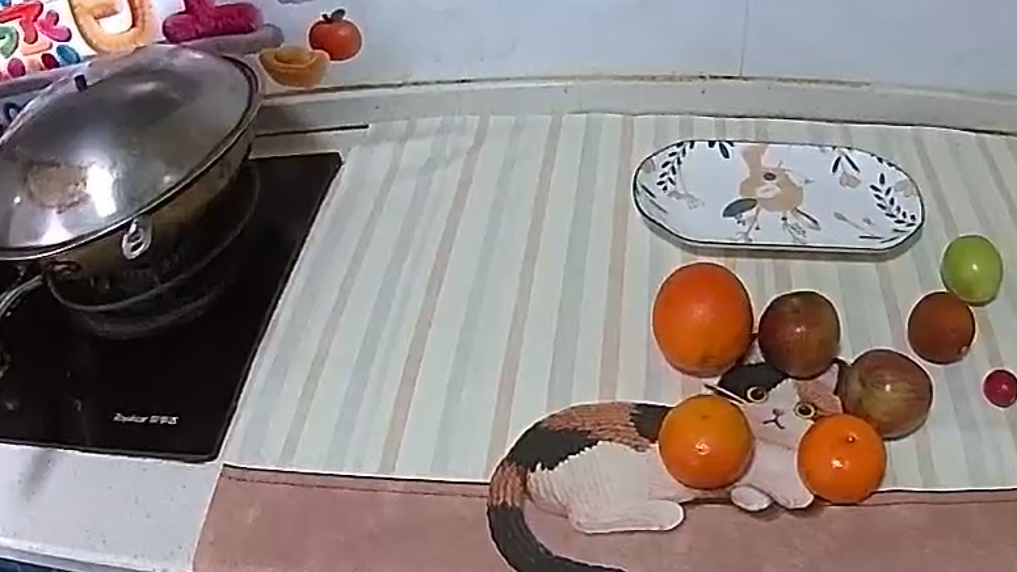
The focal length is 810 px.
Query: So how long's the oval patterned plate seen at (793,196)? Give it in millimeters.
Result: 282 millimeters.
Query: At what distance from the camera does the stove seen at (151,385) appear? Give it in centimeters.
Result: 62.9 centimeters.
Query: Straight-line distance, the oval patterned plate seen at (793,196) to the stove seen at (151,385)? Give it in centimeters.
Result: 62.8 centimeters.
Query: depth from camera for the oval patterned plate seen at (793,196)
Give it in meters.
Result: 0.765 meters.
